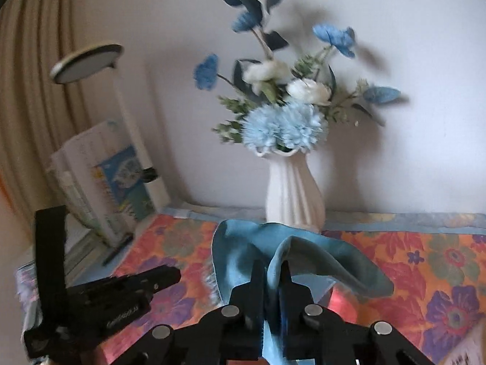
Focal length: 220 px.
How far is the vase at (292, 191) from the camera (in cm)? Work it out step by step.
Real size ≈ 7.6 cm
Edge pixels: (266, 195), (318, 188)
Apparent size = √((318 − 266)² + (195 − 188)²) = 52 px
Distance = focal length × real size ÷ apparent size = 220 × 7.6 ÷ 52 = 32.2 cm
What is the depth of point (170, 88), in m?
0.408
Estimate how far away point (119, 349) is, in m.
0.223
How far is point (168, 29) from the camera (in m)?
0.327
